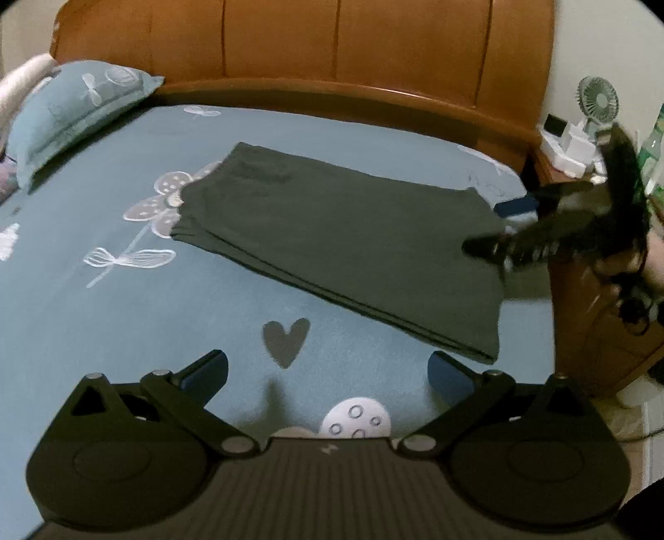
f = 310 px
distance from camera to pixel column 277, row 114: 52.9 centimeters
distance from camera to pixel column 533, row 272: 26.6 centimeters
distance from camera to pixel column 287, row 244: 24.6 centimeters
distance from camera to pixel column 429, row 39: 37.6 centimeters
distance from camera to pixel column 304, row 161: 33.0 centimeters
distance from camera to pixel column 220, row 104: 59.2 centimeters
